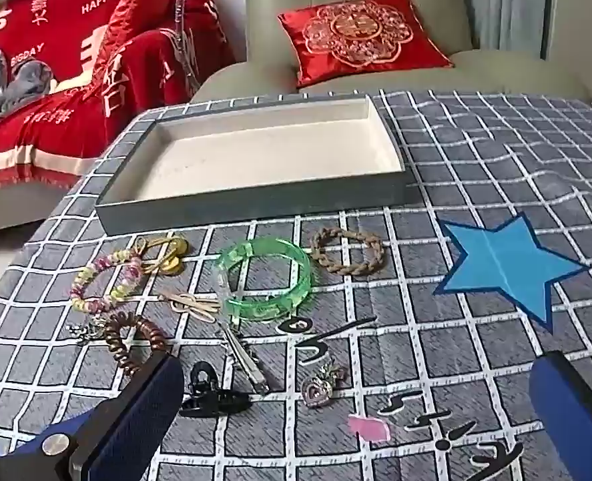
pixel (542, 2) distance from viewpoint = 98 cm
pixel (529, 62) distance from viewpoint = 90 cm
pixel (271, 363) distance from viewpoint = 25 cm
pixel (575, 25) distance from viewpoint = 100 cm
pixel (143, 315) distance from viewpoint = 29 cm
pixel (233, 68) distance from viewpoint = 100 cm
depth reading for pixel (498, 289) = 27 cm
